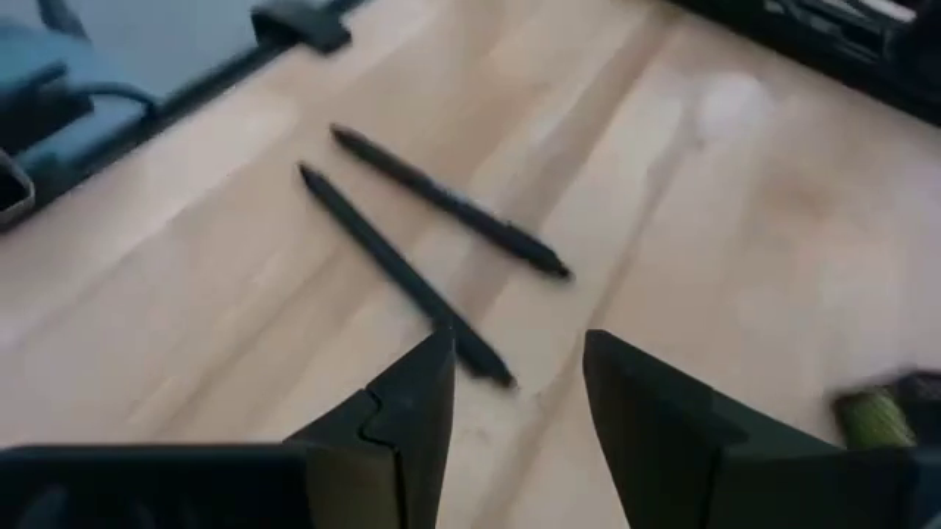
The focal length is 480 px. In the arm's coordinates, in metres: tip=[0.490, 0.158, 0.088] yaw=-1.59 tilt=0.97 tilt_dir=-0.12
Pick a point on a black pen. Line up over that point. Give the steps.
Black pen: pixel (502, 232)
Spot straight below the gripper: (465, 445)
Gap right in the image ≈ 0.015 m
Gap up in the image ≈ 0.098 m
Image right, in the arm's axes = (cos(yaw), sin(yaw)) = (cos(-1.59), sin(-1.59)) = (-0.019, -1.000)
Image up, in the arm's axes = (-sin(yaw), cos(yaw)) = (1.000, -0.019)
Move = gap right · image right + gap up · image up = 0.015 · (-0.019, -1.000) + 0.098 · (1.000, -0.019) = (0.098, -0.017) m
New position = tip + move = (0.490, 0.158) + (0.098, -0.017) = (0.588, 0.141) m
Distance to move = √(0.098² + (-0.017)²) = 0.099 m
Lined up before moving (within 0.02 m)? 0.099 ≥ 0.02, so no
